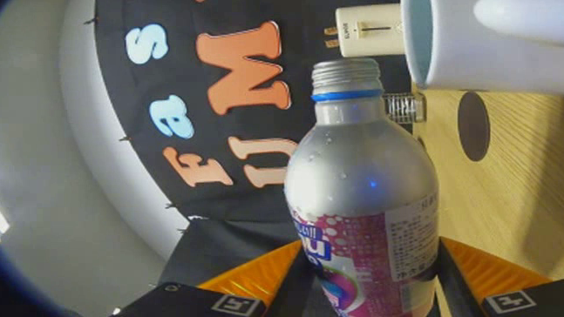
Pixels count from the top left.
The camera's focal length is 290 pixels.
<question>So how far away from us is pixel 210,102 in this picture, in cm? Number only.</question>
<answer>108.1</answer>
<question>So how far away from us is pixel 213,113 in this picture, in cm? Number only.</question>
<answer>111.4</answer>
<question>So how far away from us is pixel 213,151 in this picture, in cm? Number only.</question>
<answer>124.7</answer>
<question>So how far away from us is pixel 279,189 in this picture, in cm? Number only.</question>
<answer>132.6</answer>
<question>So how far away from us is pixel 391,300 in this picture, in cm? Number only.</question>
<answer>10.8</answer>
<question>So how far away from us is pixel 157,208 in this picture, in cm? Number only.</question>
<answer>180.9</answer>
